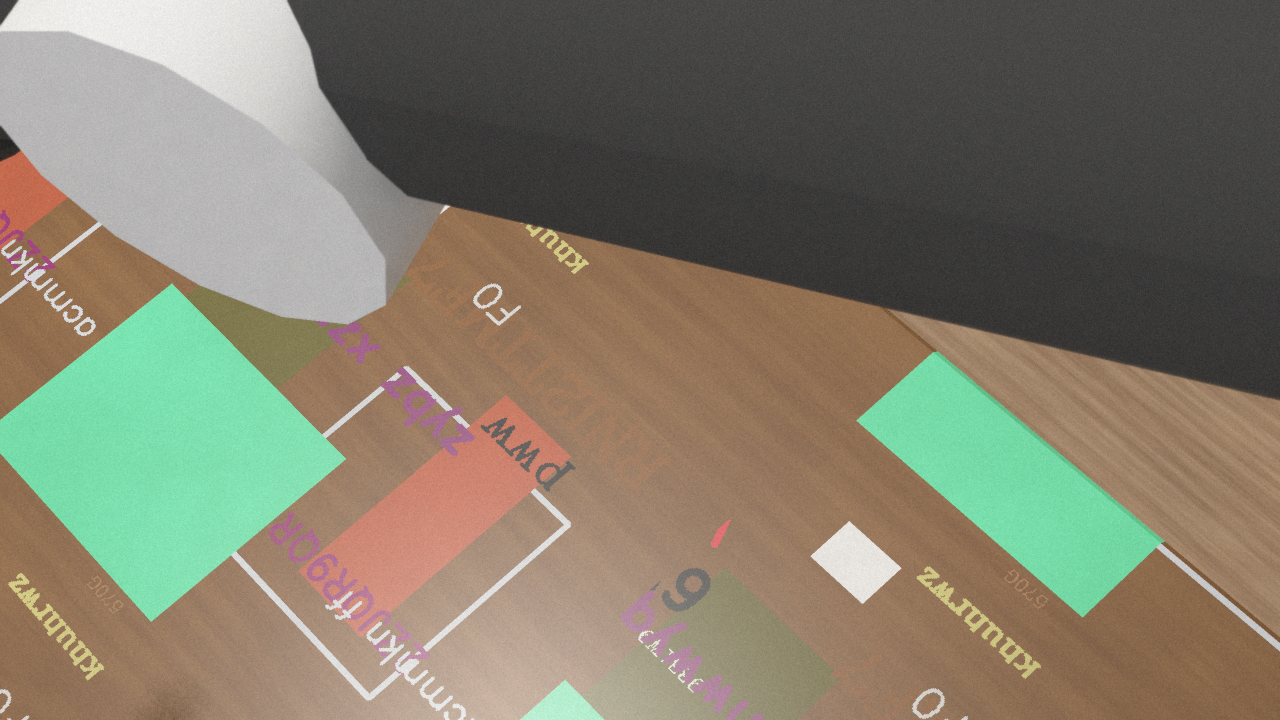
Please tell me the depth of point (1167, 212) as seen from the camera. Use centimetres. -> 27.3 centimetres
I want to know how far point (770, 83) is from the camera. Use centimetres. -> 30.9 centimetres
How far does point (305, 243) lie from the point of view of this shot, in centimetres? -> 39.6 centimetres
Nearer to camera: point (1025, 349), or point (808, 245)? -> point (808, 245)
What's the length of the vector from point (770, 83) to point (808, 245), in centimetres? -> 2.2 centimetres
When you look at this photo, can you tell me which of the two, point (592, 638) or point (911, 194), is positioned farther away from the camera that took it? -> point (592, 638)
